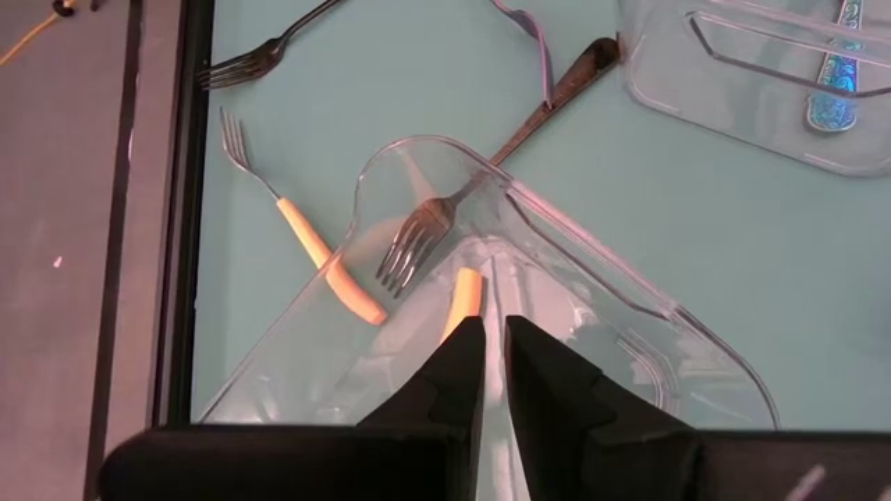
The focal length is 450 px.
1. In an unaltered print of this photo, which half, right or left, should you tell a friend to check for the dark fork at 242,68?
left
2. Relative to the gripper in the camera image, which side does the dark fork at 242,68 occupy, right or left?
left
